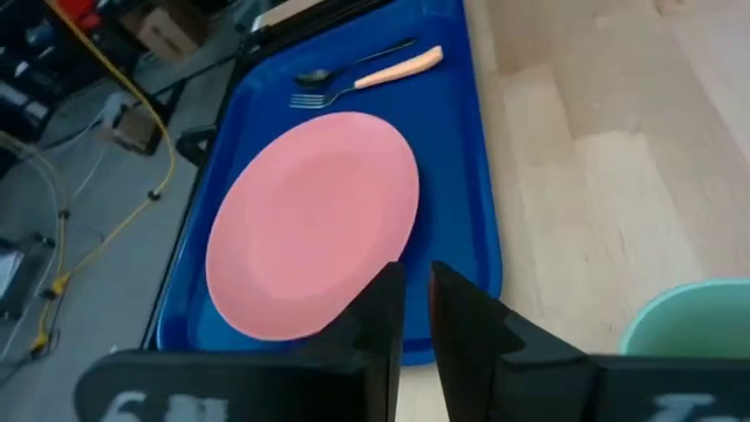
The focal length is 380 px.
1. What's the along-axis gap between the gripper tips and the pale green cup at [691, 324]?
3.6 cm
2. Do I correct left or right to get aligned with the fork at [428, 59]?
right
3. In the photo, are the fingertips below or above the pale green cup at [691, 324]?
above
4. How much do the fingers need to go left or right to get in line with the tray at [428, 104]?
right by 4.4 cm
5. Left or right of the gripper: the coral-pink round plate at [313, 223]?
left
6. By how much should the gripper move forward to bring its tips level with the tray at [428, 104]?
34.1 cm
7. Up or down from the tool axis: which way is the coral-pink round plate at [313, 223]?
down
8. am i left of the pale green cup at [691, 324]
yes
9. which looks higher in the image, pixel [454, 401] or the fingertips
the fingertips
